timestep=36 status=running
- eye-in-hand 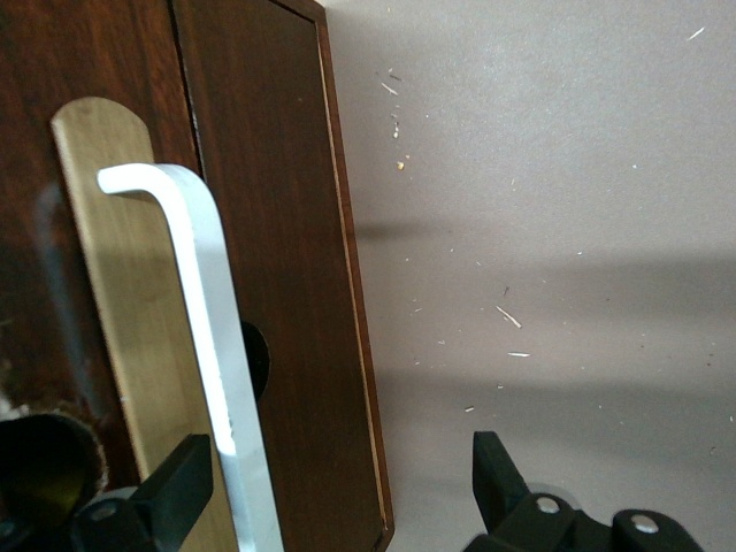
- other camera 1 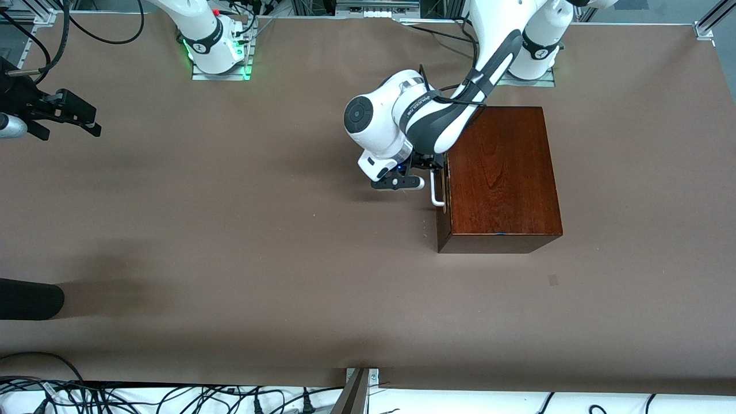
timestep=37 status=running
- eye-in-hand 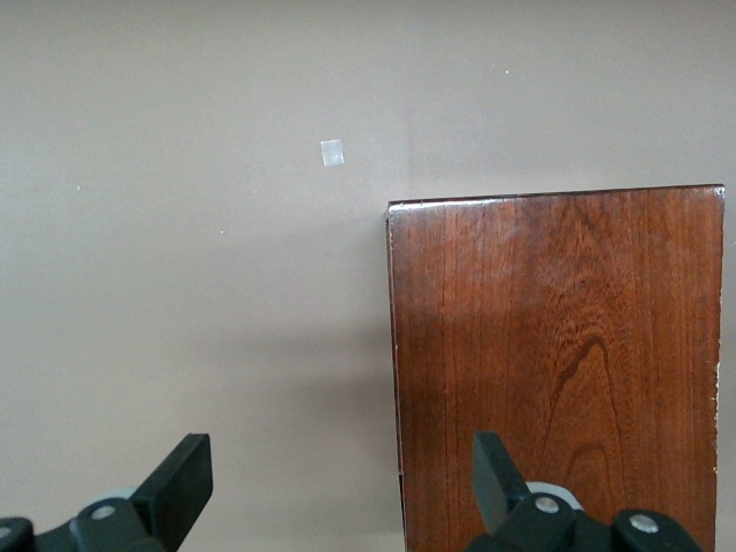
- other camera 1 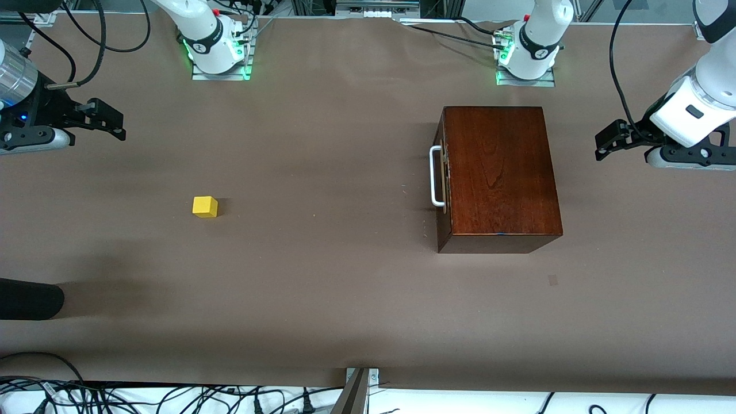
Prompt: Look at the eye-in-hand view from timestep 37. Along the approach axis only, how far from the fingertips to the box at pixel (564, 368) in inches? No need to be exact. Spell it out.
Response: seven inches

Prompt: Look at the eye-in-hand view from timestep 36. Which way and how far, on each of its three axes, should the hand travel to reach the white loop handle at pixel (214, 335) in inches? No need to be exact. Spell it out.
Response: left one inch; up two inches; back one inch

